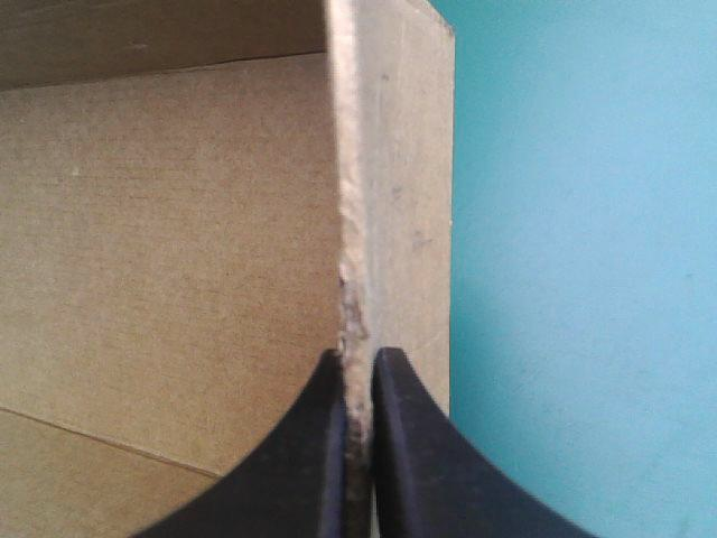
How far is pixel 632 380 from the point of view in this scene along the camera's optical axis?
33.4 cm

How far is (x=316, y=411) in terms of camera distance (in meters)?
0.09

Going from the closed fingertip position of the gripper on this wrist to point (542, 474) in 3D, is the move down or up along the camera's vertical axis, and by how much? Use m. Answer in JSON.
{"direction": "down", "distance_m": 0.106}

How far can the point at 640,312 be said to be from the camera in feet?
1.12

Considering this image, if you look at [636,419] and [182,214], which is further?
[636,419]

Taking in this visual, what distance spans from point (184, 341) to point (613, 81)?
321 mm

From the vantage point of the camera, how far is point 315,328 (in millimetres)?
209

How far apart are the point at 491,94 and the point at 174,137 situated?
10.06 inches

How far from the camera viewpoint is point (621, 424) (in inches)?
12.99

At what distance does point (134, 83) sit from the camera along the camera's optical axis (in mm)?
220

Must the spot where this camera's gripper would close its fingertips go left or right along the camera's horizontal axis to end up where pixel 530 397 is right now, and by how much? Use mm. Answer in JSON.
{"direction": "right", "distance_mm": 106}

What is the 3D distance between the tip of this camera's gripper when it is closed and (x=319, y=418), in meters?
0.04

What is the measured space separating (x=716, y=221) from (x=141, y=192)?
0.33 meters

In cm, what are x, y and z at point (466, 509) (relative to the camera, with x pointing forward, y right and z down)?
(6.5, 1.3, 3.1)

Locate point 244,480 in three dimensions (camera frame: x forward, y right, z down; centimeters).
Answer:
(7.1, -1.4, 3.0)

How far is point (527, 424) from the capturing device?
0.34 m

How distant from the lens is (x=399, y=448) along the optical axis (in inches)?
3.18

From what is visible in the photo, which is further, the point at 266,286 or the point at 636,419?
the point at 636,419

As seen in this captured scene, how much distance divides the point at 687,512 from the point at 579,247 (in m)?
0.16

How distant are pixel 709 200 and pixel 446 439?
33.6cm

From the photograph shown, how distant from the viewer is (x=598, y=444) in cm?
33.0

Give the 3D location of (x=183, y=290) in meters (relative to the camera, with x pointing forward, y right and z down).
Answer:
(0.226, -0.071, 0.019)

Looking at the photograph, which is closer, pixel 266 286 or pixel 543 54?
pixel 266 286

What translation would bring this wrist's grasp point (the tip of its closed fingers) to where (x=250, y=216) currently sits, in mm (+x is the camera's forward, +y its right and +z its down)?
(87, -42, -42)

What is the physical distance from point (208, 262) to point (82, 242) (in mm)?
67
